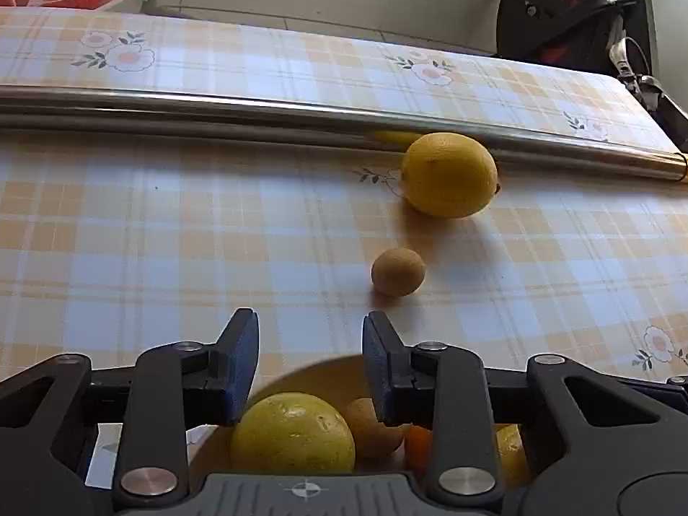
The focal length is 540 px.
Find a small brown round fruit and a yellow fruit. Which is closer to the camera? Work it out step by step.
Small brown round fruit: at (399, 268), depth: about 28.2 cm
Yellow fruit: at (447, 171), depth: about 31.4 cm
Compare the depths: 28.2 < 31.4
Answer: small brown round fruit
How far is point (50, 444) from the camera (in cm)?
6.3
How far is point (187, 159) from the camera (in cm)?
32.8
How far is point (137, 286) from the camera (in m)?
0.26
